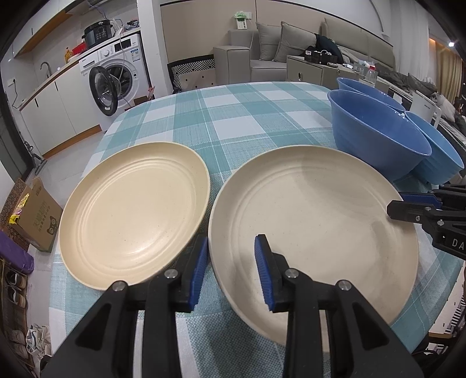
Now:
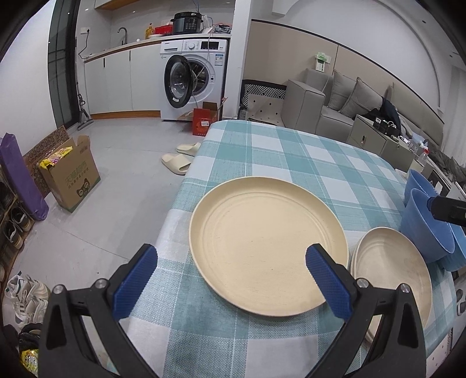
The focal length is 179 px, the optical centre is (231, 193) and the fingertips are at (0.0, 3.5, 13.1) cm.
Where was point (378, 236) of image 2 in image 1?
[289, 161]
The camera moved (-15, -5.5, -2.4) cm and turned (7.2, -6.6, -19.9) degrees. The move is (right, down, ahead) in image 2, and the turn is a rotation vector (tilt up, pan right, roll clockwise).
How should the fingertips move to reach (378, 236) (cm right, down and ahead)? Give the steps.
Same point in image 1: (289, 161)
Lens distortion: too large to triangulate
Depth by eye: about 20.8 cm
Right of the camera: about 23.5 cm
Down from the camera: about 7.0 cm
Offset = (right, down, depth) - fingertips = (23.5, 7.0, 20.8) - (0.0, 3.5, 13.1) = (23.5, 3.5, 7.7) cm
Between the fingers? no
